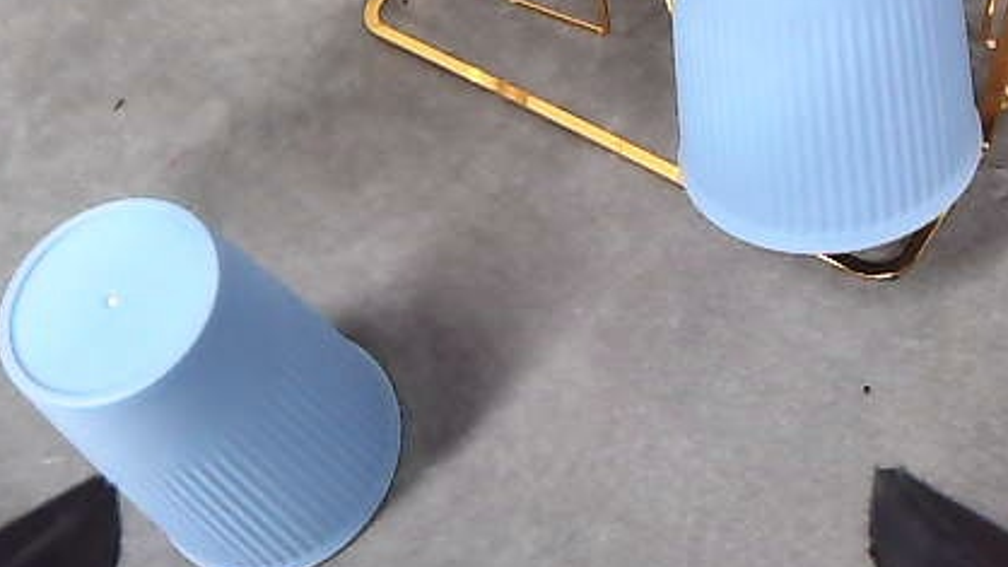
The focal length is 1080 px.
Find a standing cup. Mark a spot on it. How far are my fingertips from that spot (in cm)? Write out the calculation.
Where the fingertips would meet: pixel (502, 508), depth ≈ 12.3 cm
Standing cup: pixel (198, 389), depth ≈ 25.6 cm
Ahead = object depth - fingertip depth = 25.6 - 12.3 = 13.3 cm
Right of the fingertips ≈ -7.0 cm
Down from the fingertips ≈ 0.4 cm
Straight-line distance = sqrt(ahead^2 + right^2 + down^2) = sqrt(13.3^2 + (-7.0)^2 + 0.4^2) = 15.0 cm
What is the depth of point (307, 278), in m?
0.380
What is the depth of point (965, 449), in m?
0.306
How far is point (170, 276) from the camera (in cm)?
25.8
